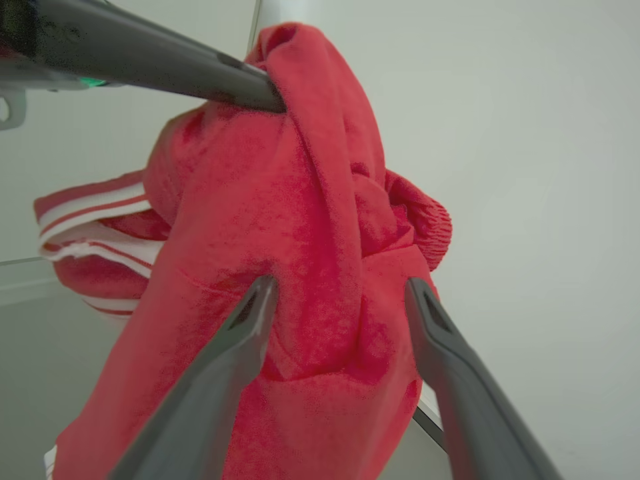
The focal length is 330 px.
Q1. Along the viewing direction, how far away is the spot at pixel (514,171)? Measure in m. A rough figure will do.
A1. 0.48 m.

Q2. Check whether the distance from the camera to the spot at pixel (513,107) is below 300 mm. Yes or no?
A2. No.

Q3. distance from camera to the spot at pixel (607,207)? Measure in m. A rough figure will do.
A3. 0.40 m.

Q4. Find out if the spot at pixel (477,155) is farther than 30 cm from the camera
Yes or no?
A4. Yes.

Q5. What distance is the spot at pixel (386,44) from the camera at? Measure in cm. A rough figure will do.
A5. 59 cm.

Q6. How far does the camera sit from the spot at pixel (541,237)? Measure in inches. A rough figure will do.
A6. 18 in.

